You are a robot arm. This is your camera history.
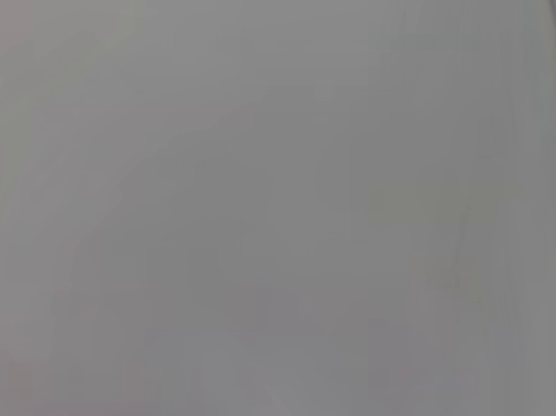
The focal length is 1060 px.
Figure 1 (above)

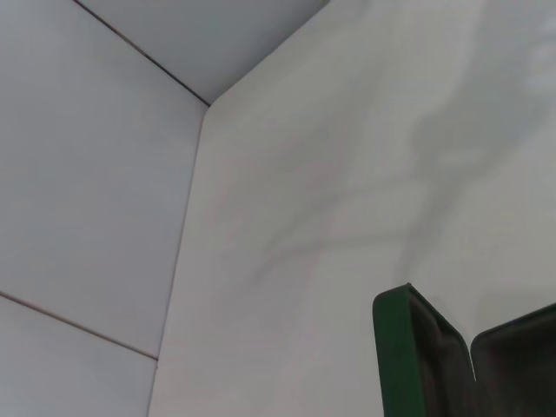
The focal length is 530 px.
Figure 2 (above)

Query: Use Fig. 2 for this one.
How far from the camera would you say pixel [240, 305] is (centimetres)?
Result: 44.7 centimetres
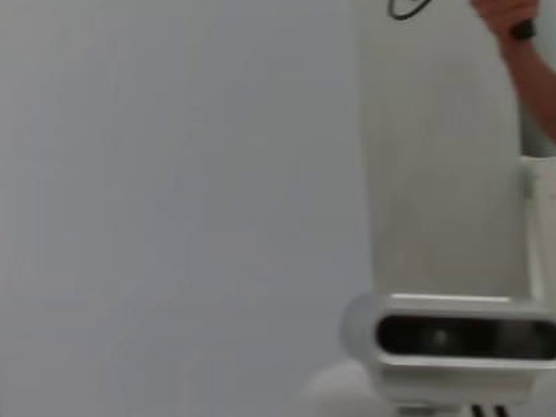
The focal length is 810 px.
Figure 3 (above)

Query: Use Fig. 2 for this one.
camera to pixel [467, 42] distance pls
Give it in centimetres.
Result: 40.3 centimetres
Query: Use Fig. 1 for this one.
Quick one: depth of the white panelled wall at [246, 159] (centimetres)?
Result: 44.9 centimetres
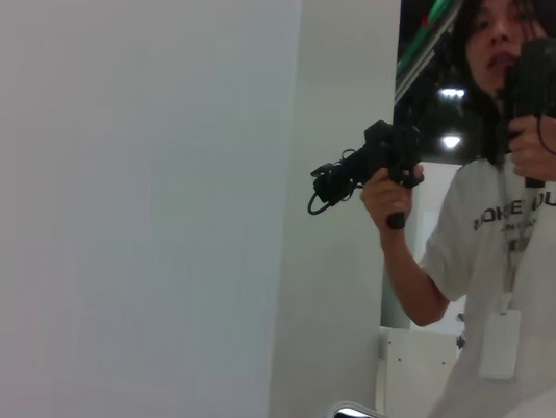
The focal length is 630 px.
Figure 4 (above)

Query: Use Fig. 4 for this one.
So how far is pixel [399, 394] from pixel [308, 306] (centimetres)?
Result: 33.8 centimetres
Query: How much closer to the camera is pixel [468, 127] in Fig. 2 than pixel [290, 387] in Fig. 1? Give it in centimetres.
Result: 11.7 centimetres
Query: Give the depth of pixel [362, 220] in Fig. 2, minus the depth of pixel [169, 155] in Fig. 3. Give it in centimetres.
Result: -40.1 centimetres
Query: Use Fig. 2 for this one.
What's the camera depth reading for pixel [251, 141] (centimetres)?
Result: 58.2 centimetres
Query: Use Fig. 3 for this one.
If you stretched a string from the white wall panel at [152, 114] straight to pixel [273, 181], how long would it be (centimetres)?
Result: 13.4 centimetres
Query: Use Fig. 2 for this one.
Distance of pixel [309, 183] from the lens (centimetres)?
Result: 46.2 centimetres
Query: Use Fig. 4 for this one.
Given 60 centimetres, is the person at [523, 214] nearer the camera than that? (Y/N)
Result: N
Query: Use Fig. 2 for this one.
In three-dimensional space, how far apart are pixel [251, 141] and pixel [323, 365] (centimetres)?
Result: 30.0 centimetres
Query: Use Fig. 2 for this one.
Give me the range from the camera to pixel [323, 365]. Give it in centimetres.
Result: 34.7 centimetres
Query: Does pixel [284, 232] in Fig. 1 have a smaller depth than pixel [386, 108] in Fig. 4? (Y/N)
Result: Y
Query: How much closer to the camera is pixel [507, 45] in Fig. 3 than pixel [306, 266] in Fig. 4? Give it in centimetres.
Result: 73.5 centimetres
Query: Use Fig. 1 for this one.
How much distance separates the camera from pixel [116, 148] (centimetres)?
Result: 40.6 centimetres
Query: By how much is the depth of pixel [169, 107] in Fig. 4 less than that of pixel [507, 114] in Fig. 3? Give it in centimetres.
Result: 100.0 centimetres
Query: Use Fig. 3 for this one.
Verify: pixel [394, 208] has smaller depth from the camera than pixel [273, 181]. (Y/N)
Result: N
